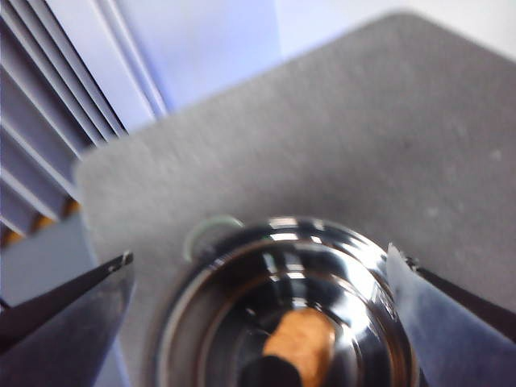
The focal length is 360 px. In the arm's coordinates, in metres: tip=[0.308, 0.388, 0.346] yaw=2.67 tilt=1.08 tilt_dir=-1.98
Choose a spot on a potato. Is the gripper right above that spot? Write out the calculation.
Potato: at (300, 339)
Spot straight below the gripper: (287, 371)
Gap right in the image: about 0.009 m
Gap up in the image: about 0.045 m
Image right, in the arm's axes = (cos(yaw), sin(yaw)) = (cos(2.67), sin(2.67)) = (-0.891, 0.454)
Image up, in the arm's axes = (-sin(yaw), cos(yaw)) = (-0.454, -0.891)
Move = gap right * image right + gap up * image up = 0.009 * (-0.891, 0.454) + 0.045 * (-0.454, -0.891) = (-0.028, -0.036) m
Target = tip + move = (0.308, 0.388) + (-0.028, -0.036) = (0.280, 0.352) m
Distance to move = sqrt((-0.028)^2 + (-0.036)^2) = 0.046 m
Lined up (within 0.02 m)? 0.046 >= 0.02, so no
